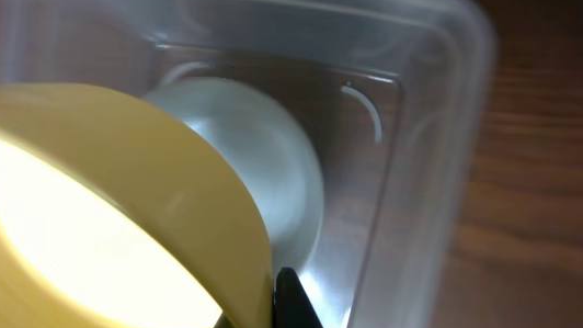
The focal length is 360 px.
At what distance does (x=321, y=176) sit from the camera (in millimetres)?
222

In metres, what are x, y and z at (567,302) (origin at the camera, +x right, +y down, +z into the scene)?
(0.152, 0.077, 0.206)

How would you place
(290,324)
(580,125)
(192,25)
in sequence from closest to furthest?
1. (290,324)
2. (580,125)
3. (192,25)

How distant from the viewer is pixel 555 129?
0.660 ft

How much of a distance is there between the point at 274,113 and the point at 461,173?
0.115 meters

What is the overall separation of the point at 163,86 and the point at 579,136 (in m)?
0.243

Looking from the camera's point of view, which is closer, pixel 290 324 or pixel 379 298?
pixel 290 324

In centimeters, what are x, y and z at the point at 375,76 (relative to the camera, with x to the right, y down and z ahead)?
(4.9, -5.2, 21.4)

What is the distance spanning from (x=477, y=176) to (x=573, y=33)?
8.7 centimetres

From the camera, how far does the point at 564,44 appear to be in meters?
0.198

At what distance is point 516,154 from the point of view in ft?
0.672

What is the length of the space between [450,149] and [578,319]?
0.115 m

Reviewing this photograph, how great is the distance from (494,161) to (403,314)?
0.342ft

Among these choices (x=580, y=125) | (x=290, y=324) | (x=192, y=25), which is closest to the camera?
(x=290, y=324)

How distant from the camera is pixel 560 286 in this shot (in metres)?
0.206

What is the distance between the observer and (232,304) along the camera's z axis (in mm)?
69

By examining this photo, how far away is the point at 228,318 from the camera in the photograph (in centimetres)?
6.9

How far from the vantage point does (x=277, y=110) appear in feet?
0.730

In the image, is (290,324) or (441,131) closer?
(290,324)

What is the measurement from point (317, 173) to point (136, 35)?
0.508 ft

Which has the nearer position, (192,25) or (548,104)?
(548,104)

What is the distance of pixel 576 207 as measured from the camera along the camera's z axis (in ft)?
0.663

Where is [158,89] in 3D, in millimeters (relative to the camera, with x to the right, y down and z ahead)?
(-89, -50, 232)
